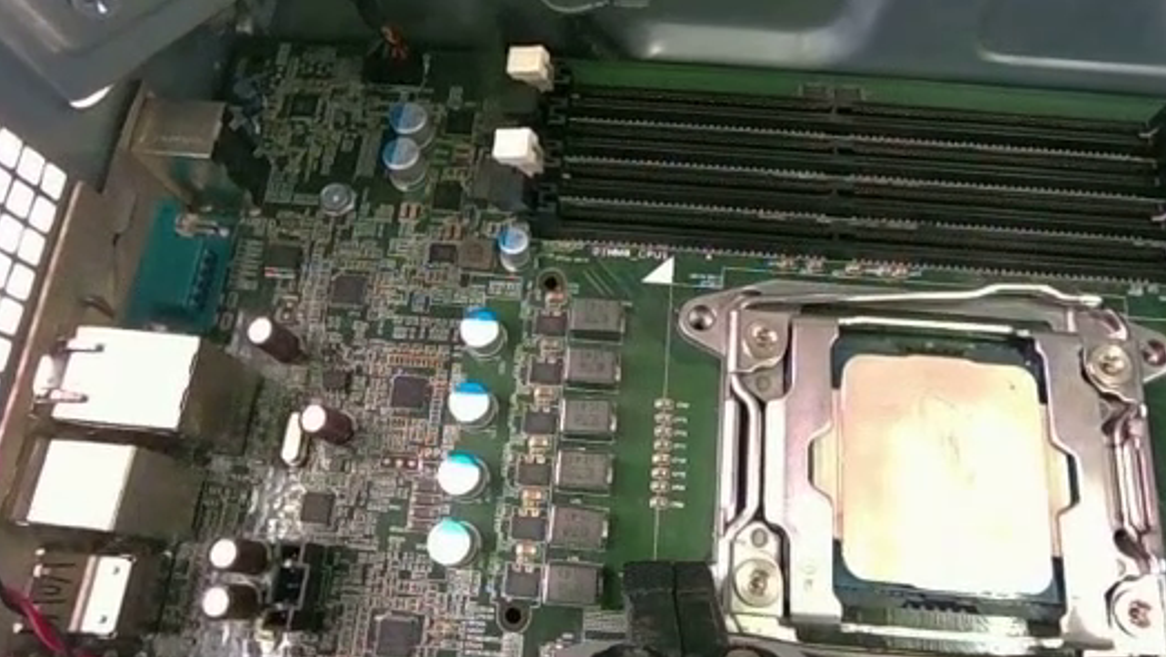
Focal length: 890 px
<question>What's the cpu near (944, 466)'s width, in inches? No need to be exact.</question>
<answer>2in</answer>
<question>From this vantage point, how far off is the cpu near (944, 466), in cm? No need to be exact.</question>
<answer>17cm</answer>
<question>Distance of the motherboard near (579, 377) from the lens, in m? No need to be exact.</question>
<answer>0.17m</answer>
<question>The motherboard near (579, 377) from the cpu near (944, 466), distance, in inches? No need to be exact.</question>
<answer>3in</answer>
